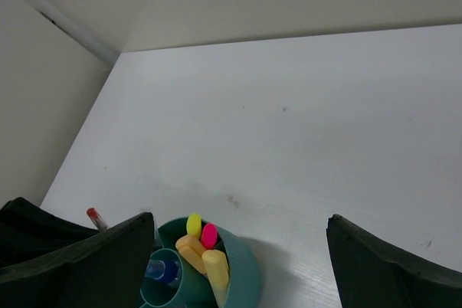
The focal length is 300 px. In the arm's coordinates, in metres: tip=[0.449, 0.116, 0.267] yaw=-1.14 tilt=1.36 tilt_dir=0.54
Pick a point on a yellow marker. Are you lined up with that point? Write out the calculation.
Yellow marker: at (194, 224)
Going straight down, the gripper lands at: (348, 284)
Gap right in the picture ≈ -0.134 m
Gap up in the picture ≈ 0.057 m
Picture right, in the arm's axes = (cos(yaw), sin(yaw)) = (cos(-1.14), sin(-1.14)) = (0.418, -0.909)
Picture up, in the arm's axes = (-sin(yaw), cos(yaw)) = (0.909, 0.418)
Move = gap right · picture right + gap up · picture up = -0.134 · (0.418, -0.909) + 0.057 · (0.909, 0.418) = (-0.004, 0.146) m
Target = tip + move = (0.449, 0.116) + (-0.004, 0.146) = (0.445, 0.262) m
Length of the move = √((-0.004)² + 0.146²) = 0.146 m
Lined up (within 0.02 m)? 0.146 ≥ 0.02, so no
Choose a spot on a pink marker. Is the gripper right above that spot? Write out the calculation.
Pink marker: at (209, 234)
Going straight down, the gripper lands at: (348, 284)
Gap right in the picture ≈ -0.117 m
Gap up in the picture ≈ 0.045 m
Picture right, in the arm's axes = (cos(yaw), sin(yaw)) = (cos(-1.14), sin(-1.14)) = (0.418, -0.909)
Picture up, in the arm's axes = (-sin(yaw), cos(yaw)) = (0.909, 0.418)
Move = gap right · picture right + gap up · picture up = -0.117 · (0.418, -0.909) + 0.045 · (0.909, 0.418) = (-0.008, 0.125) m
Target = tip + move = (0.449, 0.116) + (-0.008, 0.125) = (0.441, 0.241) m
Length of the move = √((-0.008)² + 0.125²) = 0.125 m
Lined up (within 0.02 m)? 0.125 ≥ 0.02, so no
